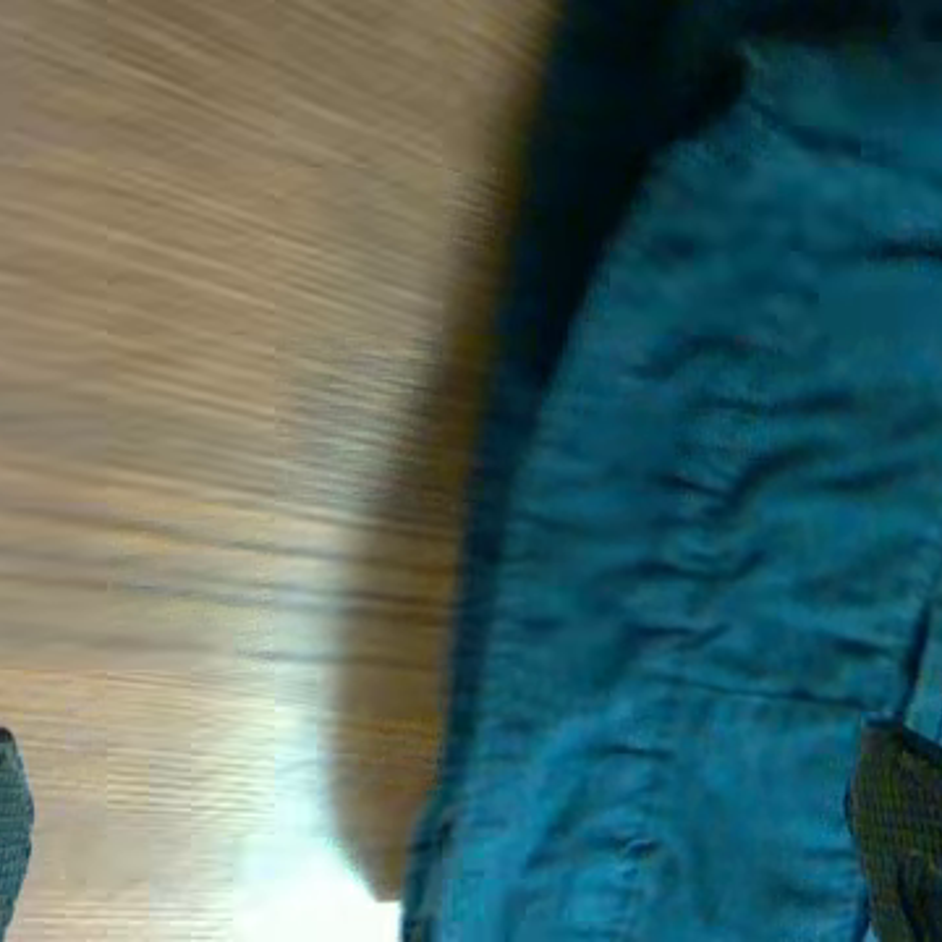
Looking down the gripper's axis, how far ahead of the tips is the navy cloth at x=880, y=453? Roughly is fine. 11 cm.
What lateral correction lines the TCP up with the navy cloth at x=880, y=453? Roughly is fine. 10 cm right.
